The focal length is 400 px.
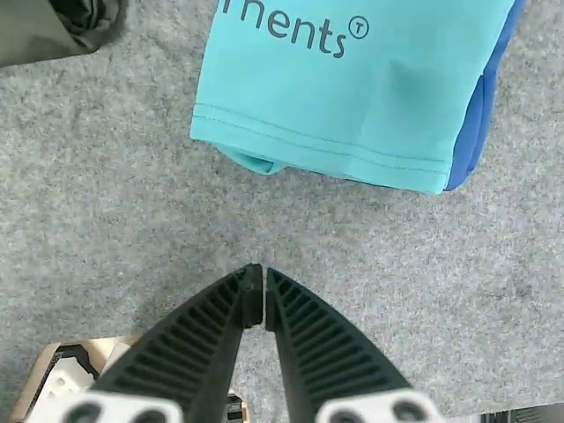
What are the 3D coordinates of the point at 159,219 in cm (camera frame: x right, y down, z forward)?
(-8.1, 0.5, 24.5)

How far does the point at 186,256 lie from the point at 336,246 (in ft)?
0.323

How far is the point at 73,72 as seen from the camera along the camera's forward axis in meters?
0.222

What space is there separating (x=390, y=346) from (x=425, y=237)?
0.084 m

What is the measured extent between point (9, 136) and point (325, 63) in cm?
18.0

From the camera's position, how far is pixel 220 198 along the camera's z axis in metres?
0.249

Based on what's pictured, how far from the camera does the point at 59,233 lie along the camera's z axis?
0.781 ft

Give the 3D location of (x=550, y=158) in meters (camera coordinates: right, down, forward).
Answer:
(0.182, -0.038, 0.279)

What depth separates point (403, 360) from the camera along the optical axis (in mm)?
295

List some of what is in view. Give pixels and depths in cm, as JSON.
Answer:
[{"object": "olive shirt", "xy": [53, 26], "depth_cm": 21.5}, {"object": "teal shirt", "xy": [352, 88], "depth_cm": 21.2}, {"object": "blue shirt", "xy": [480, 123], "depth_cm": 23.1}]

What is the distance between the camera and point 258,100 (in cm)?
20.0

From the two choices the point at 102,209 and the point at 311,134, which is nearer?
the point at 311,134

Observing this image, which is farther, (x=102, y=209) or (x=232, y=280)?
(x=102, y=209)

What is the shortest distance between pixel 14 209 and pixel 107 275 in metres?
0.064

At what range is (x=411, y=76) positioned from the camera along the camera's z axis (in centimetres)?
21.0

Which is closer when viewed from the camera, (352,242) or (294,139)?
(294,139)

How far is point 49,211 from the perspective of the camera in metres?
0.235

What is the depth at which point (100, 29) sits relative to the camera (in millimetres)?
219
